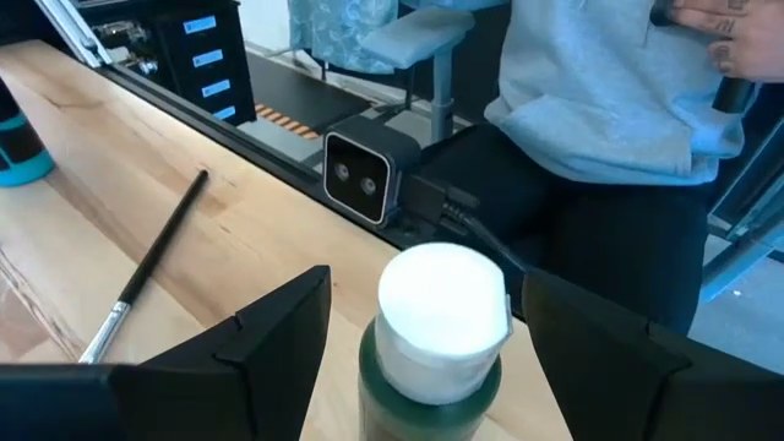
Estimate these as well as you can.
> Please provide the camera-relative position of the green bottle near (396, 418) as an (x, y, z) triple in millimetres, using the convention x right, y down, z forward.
0, 41, 83
